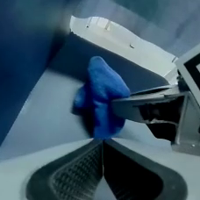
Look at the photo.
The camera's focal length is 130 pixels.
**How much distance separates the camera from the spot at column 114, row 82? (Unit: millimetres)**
Roughly 220 millimetres.

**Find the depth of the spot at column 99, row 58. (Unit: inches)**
9.2 inches from the camera.

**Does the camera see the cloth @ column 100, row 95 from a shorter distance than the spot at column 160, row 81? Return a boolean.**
True

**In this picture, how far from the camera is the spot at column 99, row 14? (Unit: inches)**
Looks like 14.7 inches.

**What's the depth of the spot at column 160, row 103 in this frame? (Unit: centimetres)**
It's 14.2 centimetres away.

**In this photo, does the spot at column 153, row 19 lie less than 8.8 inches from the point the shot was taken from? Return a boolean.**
False

